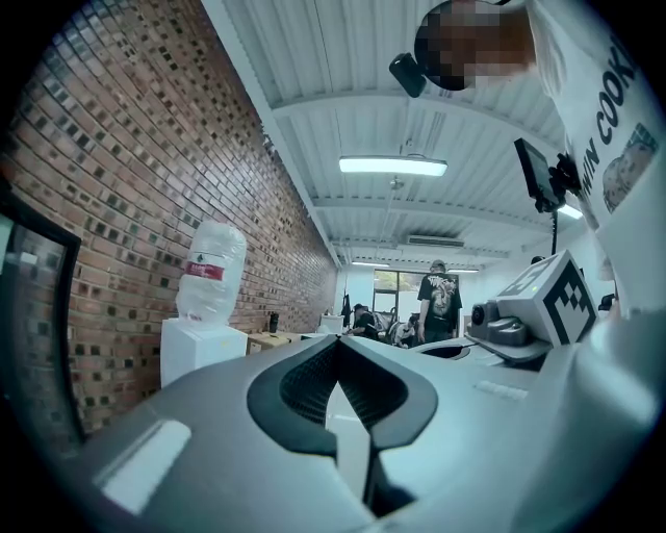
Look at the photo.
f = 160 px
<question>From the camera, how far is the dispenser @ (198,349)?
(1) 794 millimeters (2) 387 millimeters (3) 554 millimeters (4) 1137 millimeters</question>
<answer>(2) 387 millimeters</answer>
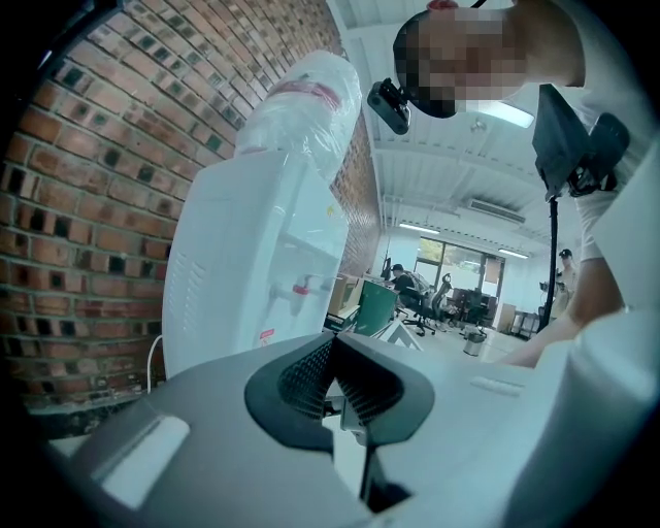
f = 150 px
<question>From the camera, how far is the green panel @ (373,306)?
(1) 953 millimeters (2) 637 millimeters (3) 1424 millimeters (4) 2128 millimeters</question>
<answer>(3) 1424 millimeters</answer>
